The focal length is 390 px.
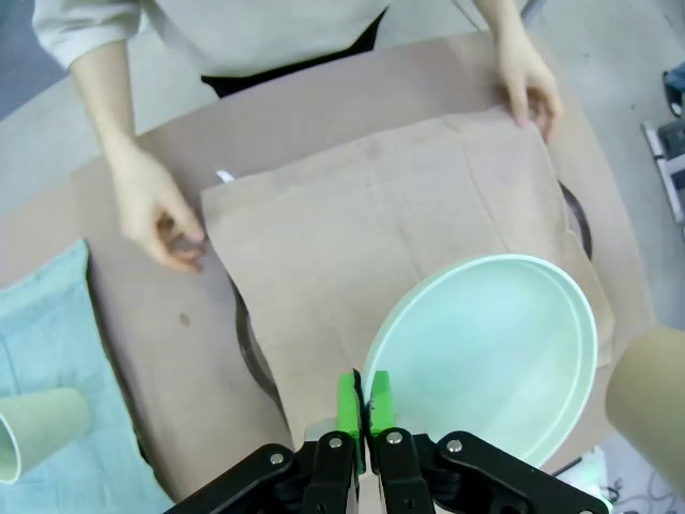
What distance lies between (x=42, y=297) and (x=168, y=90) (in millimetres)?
1111

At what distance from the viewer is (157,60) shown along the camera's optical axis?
1.219 meters

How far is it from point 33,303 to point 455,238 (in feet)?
1.671

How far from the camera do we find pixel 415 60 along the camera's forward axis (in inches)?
18.53

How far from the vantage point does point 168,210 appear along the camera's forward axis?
0.355 metres

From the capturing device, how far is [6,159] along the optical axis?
3.546 ft

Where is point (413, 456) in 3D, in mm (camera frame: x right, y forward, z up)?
(21, 93, -51)

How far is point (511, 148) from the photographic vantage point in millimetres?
458

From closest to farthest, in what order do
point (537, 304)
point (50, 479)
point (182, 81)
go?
point (537, 304) → point (50, 479) → point (182, 81)

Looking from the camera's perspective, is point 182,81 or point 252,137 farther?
point 182,81

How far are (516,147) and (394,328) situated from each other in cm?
42.8

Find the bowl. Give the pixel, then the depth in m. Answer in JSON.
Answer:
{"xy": [482, 365], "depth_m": 0.162}

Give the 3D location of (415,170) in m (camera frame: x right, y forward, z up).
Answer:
(0.094, 0.440, 0.111)

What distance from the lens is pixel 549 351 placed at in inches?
6.30

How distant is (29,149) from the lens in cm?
109.8

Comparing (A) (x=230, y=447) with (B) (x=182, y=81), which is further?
(B) (x=182, y=81)

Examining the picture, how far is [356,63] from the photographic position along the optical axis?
0.458 m

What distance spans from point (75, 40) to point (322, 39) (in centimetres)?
28.9
